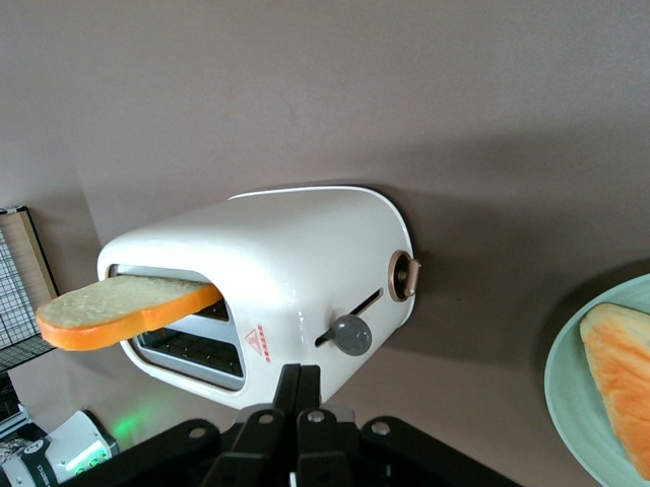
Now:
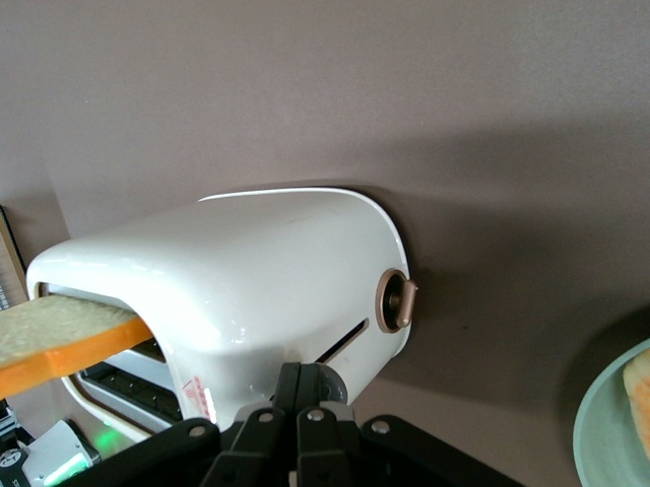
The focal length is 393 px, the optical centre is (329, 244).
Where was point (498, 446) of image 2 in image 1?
[487, 399]
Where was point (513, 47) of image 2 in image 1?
[493, 75]
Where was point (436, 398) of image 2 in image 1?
[435, 361]
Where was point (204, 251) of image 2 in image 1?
[261, 233]
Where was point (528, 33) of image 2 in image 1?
[505, 65]
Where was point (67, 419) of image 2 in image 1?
[84, 410]
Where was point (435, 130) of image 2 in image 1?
[433, 139]
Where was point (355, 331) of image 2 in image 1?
[373, 297]
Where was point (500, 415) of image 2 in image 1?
[488, 372]
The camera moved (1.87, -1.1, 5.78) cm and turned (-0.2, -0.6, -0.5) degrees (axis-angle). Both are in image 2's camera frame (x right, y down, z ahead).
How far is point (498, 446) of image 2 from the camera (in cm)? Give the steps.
Match in image 1: (487, 399)
Lens distortion: small
Without the rotation = (487, 399) rotated by (0.2, 0.6, 0.5) degrees = (490, 399)
Disparity in y = 399 - 446 = -47 px
Pixels from centre = 399 - 244 = 155 px
Depth = (focal length * move down - pixels from centre * move ahead) / disparity = (393 * (-1.1) - 155 * 5.78) / (-47) = (-432.3 - 895.9) / (-47) = -1328.2 / (-47) = 28.3 cm
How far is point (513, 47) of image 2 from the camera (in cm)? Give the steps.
Match in image 1: (493, 75)
Lens distortion: small
Without the rotation = (493, 75) rotated by (0.2, 0.6, 0.5) degrees = (500, 74)
Disparity in y = 74 - 47 = 27 px
Pixels from centre = 74 - 244 = -170 px
Depth = (focal length * move down - pixels from centre * move ahead) / disparity = (393 * (-1.1) - (-170) * 5.78) / 27 = (-432.3 - (-982.6)) / 27 = 550.3 / 27 = 20.4 cm
